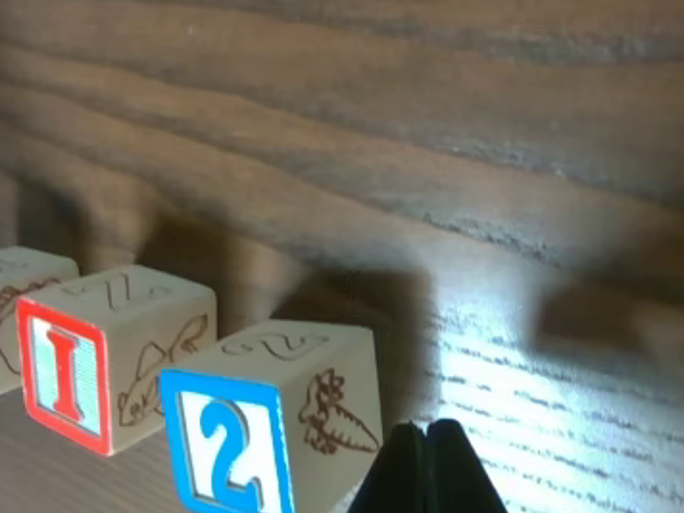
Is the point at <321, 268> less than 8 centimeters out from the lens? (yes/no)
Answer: no
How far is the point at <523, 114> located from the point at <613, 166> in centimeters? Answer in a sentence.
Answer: As the crow flies, the point at <523, 114> to the point at <613, 166> is 1.7 centimeters.
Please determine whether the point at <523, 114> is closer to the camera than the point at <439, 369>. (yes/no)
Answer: yes
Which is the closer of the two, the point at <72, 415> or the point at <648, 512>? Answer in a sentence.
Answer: Of the point at <72, 415> and the point at <648, 512>, the shallower in depth is the point at <648, 512>.
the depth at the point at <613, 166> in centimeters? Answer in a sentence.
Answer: In camera coordinates, the point at <613, 166> has a depth of 9.4 centimeters.
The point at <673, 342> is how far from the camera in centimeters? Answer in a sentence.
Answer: Looking through the camera, the point at <673, 342> is about 9.4 centimeters away.
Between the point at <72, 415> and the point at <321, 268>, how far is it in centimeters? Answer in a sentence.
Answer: Between the point at <321, 268> and the point at <72, 415>, the distance is 6.2 centimeters.
